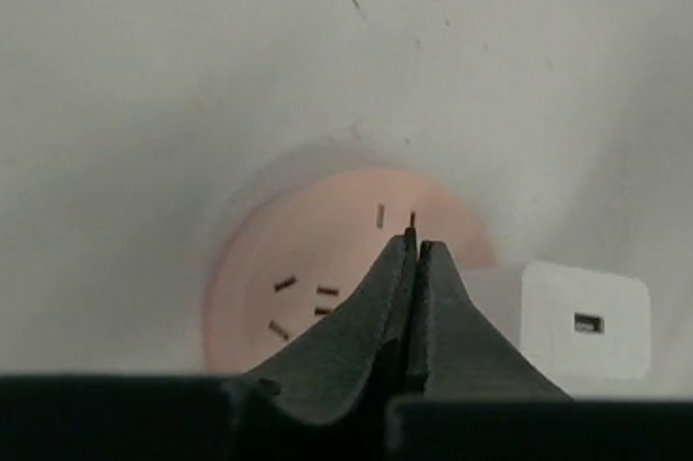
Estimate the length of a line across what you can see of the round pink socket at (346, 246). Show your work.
Real size ≈ 9.2 cm
Edges: (204, 307), (457, 200)
Size in pixels = √((457 − 204)² + (307 − 200)²) = 275 px
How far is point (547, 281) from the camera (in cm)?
20.6
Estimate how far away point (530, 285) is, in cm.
20.2
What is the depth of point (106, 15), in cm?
22.9
